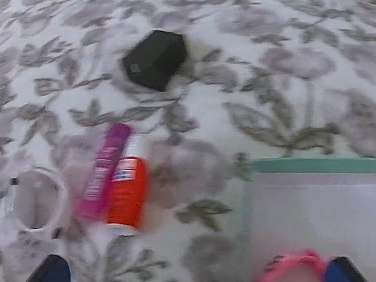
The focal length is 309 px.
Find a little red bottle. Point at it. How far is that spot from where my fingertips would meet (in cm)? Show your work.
Where the fingertips would meet: pixel (196, 251), depth: about 12.9 cm
Little red bottle: pixel (127, 191), depth: about 20.8 cm
Ahead = object depth - fingertip depth = 20.8 - 12.9 = 7.9 cm
Right of the fingertips: about -4.6 cm
Down from the fingertips: about -2.0 cm
Straight-line distance = sqrt(ahead^2 + right^2 + down^2) = sqrt(7.9^2 + (-4.6)^2 + (-2.0)^2) = 9.4 cm
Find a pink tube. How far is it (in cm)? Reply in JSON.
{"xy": [104, 178], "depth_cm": 22.5}
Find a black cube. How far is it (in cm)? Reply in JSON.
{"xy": [157, 60], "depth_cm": 25.4}
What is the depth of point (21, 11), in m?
0.41
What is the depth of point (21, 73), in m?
0.32
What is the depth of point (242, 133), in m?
0.24
